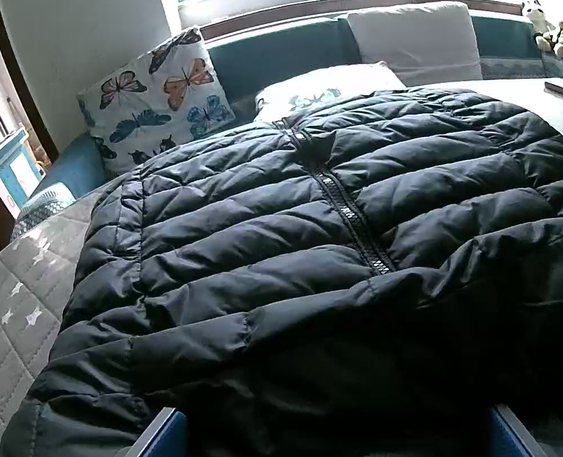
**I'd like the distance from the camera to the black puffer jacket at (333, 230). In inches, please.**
~8.5 in

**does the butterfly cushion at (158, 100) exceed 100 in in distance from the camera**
no

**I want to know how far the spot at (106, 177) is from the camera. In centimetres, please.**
~135.6 cm

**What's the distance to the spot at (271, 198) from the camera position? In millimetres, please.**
~253 mm

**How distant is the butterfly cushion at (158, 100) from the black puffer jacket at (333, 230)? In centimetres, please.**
~136.3 cm

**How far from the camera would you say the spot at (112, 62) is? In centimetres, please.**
~138.3 cm

